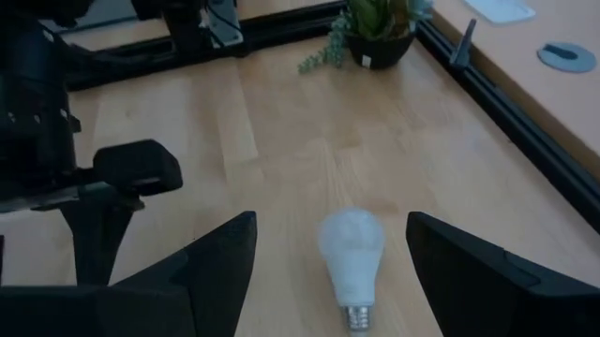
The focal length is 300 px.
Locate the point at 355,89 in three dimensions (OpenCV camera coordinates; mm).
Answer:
(77, -116, 439)

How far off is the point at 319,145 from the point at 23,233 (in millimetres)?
348

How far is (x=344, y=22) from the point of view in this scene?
1.399ft

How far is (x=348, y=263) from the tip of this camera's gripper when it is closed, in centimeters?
16.2

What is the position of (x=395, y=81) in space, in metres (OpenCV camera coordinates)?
(0.135, -0.128, 0.443)

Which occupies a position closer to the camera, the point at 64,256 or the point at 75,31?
the point at 64,256

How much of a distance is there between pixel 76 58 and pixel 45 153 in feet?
1.155

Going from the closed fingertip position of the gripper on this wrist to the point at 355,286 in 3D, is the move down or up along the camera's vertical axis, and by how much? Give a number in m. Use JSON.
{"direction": "down", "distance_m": 0.078}

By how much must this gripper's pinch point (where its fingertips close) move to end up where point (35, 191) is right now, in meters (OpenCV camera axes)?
(-0.175, -0.005, 0.075)

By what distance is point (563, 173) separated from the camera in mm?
319

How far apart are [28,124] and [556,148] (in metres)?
0.470

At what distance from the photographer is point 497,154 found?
1.163ft

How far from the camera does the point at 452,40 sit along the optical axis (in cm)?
48.8

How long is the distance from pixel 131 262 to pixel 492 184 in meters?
0.390

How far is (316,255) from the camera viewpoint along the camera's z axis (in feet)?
0.982

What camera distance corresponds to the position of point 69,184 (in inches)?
7.37

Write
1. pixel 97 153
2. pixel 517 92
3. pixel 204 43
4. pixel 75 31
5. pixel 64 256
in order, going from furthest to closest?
pixel 75 31 > pixel 204 43 > pixel 517 92 > pixel 64 256 > pixel 97 153

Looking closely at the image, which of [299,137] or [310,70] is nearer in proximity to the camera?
[299,137]

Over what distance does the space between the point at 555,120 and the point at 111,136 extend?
585mm

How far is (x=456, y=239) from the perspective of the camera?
0.268 feet

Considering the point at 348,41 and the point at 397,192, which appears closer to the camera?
the point at 397,192

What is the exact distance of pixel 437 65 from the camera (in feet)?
1.501

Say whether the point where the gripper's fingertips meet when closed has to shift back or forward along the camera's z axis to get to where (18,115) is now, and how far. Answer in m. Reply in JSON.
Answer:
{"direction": "forward", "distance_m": 0.063}

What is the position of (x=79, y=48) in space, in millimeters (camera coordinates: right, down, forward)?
(-331, -180, 445)

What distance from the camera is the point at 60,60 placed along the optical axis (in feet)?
0.724

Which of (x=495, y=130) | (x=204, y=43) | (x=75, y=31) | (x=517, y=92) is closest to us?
(x=495, y=130)
